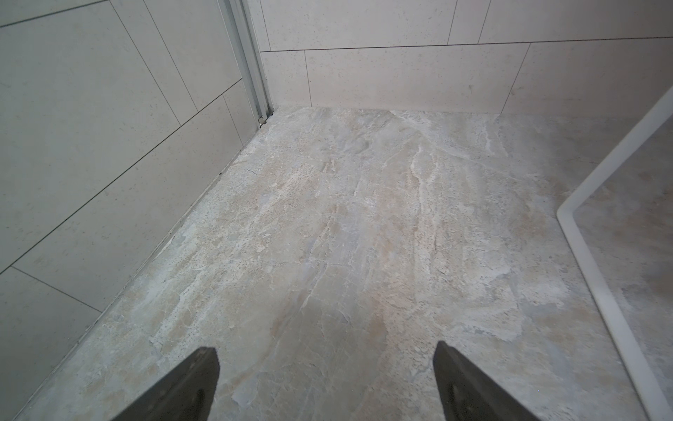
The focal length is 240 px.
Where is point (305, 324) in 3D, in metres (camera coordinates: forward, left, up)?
(0.175, 0.016, -0.072)

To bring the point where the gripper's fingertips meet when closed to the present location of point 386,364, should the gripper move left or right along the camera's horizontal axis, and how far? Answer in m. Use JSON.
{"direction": "right", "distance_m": 0.038}

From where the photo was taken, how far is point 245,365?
0.162m

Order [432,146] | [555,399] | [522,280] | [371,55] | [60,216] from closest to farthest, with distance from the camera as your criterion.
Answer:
[555,399], [522,280], [60,216], [432,146], [371,55]

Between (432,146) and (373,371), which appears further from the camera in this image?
(432,146)

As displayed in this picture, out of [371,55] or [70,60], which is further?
[371,55]

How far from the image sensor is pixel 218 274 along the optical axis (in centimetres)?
21.1

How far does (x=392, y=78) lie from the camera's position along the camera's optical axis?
368 millimetres

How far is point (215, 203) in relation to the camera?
273 mm

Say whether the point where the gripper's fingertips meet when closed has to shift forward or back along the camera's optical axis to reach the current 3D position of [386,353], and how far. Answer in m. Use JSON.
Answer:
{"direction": "forward", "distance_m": 0.062}

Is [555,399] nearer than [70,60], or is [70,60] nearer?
[555,399]

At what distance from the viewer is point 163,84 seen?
0.883 ft

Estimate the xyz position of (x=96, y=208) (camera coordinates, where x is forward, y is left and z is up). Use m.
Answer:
(0.230, 0.226, 0.012)

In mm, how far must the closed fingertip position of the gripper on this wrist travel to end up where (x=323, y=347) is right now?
76

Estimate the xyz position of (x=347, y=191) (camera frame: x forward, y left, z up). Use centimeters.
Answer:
(26.0, -2.3, 3.1)

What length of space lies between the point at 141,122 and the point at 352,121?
0.865 ft

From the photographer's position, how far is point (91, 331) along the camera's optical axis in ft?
0.623

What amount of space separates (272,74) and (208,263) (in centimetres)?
33.9

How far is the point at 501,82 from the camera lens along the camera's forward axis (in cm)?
33.0

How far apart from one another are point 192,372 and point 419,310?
5.84 inches

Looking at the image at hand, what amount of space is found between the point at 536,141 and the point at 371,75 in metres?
0.240

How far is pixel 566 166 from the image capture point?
0.250m

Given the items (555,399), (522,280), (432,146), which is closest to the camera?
(555,399)

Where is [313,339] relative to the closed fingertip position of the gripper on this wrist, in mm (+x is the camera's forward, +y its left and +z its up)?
(73, 10, -29)

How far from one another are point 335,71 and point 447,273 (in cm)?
34.4

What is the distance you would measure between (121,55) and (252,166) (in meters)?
0.154

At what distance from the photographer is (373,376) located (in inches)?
5.91
